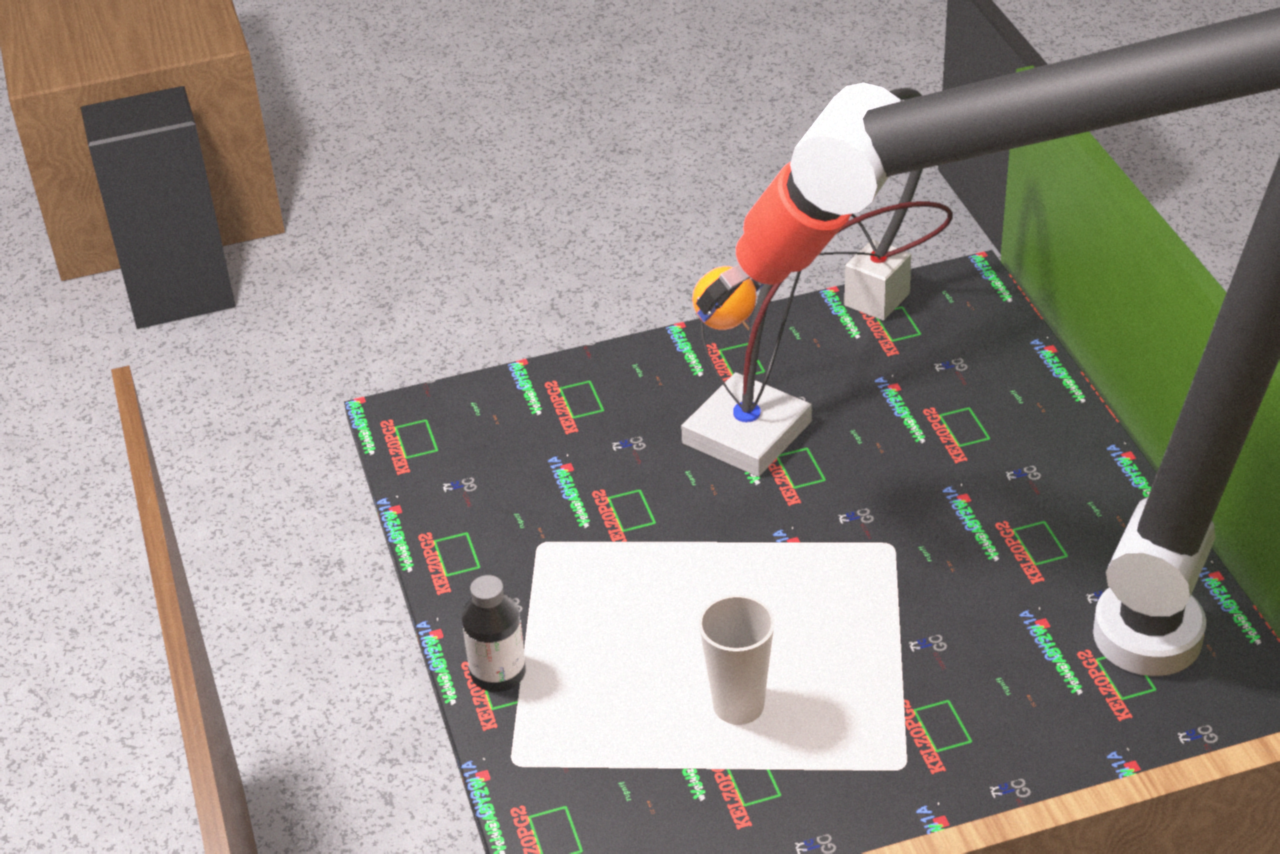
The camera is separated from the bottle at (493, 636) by 1.99 meters.
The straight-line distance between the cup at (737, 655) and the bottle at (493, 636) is 0.24 meters.
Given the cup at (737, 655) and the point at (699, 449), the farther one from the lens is the point at (699, 449).
